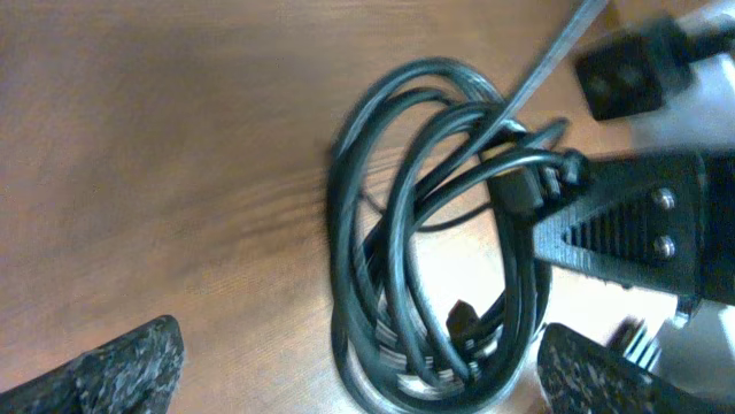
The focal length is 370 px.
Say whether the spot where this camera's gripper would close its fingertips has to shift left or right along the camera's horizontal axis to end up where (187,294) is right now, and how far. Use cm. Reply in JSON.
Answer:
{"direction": "left", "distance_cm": 11.6}

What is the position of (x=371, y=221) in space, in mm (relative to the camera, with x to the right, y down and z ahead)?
(3, 12, 329)

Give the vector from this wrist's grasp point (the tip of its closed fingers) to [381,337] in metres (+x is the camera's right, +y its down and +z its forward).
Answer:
(0.006, 0.018, 0.052)

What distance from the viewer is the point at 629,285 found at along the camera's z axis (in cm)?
15.9

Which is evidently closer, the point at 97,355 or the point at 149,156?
the point at 97,355

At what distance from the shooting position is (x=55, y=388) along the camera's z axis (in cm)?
5.8

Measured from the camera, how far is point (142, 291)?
0.227m

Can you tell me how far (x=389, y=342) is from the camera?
0.483ft

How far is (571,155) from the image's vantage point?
0.159m

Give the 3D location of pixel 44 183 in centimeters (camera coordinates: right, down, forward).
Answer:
(-18.2, -1.4, 20.7)

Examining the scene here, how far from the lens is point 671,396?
0.061 m

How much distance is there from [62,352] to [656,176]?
0.998 ft

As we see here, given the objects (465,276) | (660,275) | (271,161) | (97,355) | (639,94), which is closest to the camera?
(97,355)

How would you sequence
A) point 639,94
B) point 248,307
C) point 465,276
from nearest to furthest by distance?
point 639,94
point 248,307
point 465,276

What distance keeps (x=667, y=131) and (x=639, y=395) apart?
0.536 ft

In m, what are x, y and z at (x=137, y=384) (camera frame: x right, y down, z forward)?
(-0.048, 0.037, 0.076)

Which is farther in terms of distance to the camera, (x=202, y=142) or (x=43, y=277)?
(x=202, y=142)

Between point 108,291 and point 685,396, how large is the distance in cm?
25.8

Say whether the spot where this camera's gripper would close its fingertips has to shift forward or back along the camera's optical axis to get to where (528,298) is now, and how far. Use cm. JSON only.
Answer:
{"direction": "forward", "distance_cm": 6.8}

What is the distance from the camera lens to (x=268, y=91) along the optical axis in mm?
291

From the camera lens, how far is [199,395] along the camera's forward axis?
0.236 metres

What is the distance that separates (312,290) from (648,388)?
24.7 centimetres

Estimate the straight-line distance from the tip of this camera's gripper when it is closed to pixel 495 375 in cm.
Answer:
9.4

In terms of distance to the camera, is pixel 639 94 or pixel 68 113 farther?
pixel 68 113

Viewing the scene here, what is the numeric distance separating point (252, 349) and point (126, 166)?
145 millimetres

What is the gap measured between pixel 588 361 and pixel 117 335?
242mm

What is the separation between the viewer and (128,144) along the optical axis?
233 millimetres
